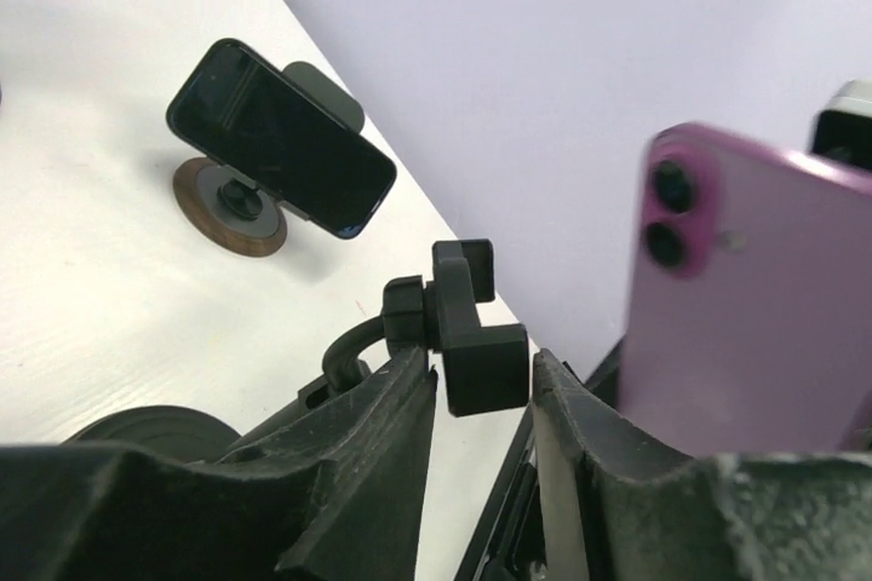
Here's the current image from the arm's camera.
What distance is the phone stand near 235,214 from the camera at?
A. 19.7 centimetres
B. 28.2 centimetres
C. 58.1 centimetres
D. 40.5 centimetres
D.
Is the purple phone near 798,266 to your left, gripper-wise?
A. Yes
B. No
B.
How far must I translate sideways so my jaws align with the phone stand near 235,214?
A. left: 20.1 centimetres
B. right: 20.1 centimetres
A.
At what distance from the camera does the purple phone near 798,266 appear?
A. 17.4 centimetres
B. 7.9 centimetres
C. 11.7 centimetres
C.
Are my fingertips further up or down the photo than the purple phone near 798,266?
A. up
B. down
B.
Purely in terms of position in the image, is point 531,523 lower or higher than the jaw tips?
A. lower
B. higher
A.
